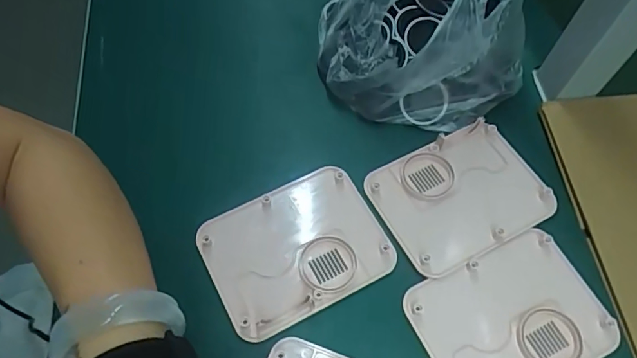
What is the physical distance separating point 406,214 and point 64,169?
236mm

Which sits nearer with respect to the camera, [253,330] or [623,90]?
[253,330]

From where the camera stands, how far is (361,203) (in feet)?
1.23

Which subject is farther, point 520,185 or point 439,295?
point 520,185

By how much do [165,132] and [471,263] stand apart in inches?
20.48

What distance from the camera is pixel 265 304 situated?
0.34 meters

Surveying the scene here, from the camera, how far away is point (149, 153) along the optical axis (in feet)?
2.47

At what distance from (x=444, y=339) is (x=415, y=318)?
23 millimetres

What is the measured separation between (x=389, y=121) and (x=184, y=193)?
1.418ft

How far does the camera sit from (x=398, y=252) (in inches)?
14.05

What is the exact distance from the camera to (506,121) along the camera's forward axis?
0.41 m

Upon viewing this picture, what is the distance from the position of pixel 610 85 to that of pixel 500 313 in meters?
0.22

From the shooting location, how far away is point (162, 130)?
28.59 inches

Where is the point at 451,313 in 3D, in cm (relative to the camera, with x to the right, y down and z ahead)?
(9.2, 9.3, 33.8)

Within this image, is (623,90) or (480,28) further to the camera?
(623,90)

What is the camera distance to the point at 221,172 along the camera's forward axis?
709mm

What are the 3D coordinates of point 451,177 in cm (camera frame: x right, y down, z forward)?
(10.4, -0.1, 38.3)

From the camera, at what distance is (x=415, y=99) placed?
1.280 ft

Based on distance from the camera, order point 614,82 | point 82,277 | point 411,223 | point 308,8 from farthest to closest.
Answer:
1. point 308,8
2. point 614,82
3. point 411,223
4. point 82,277

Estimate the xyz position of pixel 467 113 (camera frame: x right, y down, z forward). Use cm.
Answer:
(12.2, -5.4, 40.3)

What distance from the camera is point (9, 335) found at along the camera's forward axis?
1.413 ft

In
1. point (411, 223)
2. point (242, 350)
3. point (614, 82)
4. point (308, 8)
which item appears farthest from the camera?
point (308, 8)

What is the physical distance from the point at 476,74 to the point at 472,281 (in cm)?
16.9
